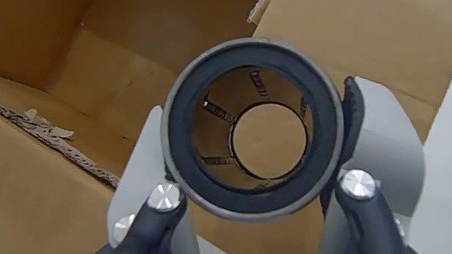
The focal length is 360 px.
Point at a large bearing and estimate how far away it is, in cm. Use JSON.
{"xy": [240, 78], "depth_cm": 11.1}
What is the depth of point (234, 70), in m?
0.11
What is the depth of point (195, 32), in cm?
41.5
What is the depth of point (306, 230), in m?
0.20
